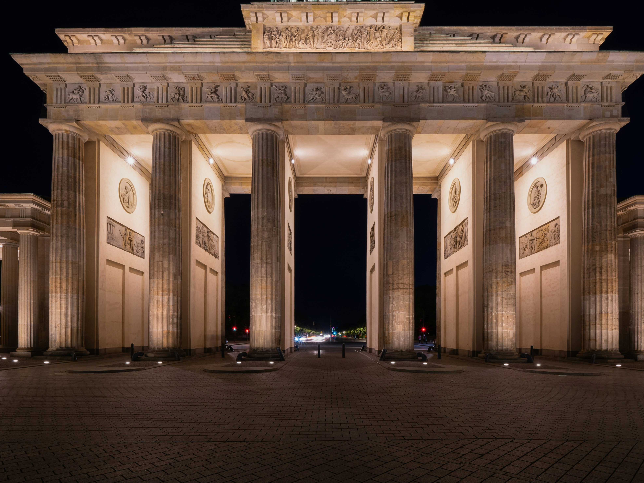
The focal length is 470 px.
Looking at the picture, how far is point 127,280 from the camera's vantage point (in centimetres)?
2826

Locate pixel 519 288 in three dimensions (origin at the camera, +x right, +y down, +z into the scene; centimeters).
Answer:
(1264, 296, 3014)

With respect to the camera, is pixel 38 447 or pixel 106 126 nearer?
pixel 38 447

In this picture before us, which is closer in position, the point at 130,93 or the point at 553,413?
the point at 553,413

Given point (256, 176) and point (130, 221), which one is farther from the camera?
point (130, 221)

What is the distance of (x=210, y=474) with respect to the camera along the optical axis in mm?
5431

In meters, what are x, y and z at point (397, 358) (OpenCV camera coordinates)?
(3.35, 5.14, 20.92)

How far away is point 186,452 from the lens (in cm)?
632

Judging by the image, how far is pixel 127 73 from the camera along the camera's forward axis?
22.5 metres

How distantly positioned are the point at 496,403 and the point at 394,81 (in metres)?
17.0

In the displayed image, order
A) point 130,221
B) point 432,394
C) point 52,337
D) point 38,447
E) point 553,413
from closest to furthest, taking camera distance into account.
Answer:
point 38,447 < point 553,413 < point 432,394 < point 52,337 < point 130,221

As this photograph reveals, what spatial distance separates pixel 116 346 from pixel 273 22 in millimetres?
19318

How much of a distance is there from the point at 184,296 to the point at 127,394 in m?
13.0

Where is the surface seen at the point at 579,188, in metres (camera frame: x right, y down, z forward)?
(13.01, -2.68, 23.50)

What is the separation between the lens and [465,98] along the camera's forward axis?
22.6m

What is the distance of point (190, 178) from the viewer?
25.2 metres

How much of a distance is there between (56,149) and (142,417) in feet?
62.6

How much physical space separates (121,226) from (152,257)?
244 inches

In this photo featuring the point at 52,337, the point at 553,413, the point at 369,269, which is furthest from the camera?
the point at 369,269

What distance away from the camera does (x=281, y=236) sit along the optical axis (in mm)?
24004

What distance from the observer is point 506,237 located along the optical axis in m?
22.2

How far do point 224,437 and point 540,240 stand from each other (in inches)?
963

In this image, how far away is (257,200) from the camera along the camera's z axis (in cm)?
2255
